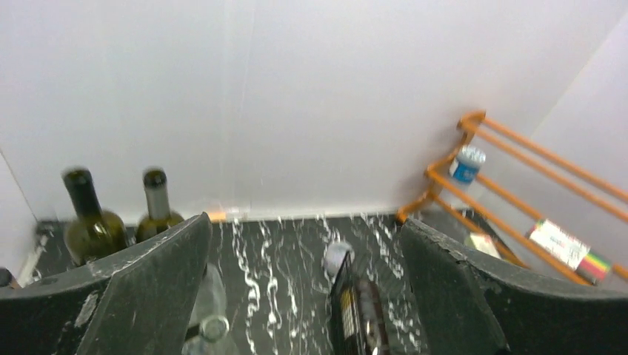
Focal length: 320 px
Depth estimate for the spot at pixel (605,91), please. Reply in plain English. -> About 712 millimetres from the camera.
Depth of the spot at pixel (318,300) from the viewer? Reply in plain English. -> Somewhere near 644 millimetres.
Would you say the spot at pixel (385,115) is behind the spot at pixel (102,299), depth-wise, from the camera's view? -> Yes
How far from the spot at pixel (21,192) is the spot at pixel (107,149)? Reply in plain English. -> Looks like 193 millimetres.
